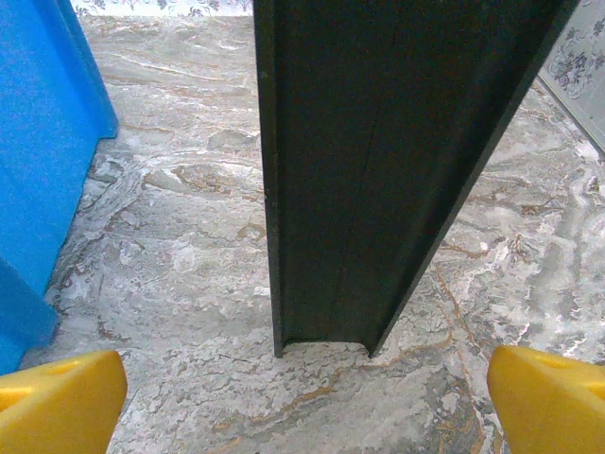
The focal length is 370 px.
From where the picture was taken, point (89, 240) is about 19 centimeters away.
Seen from the camera, point (157, 110) lies at a depth of 26 centimeters.
Comparing the black board at (378, 170) and point (231, 234), the more distant object is point (231, 234).
Of point (379, 114) and point (25, 274), the one sitting further away is point (25, 274).
Between the black board at (378, 170) and point (45, 377), the distance is 8 centimeters.
Relative to the camera, point (260, 350) sits at a depth of 16 centimeters.
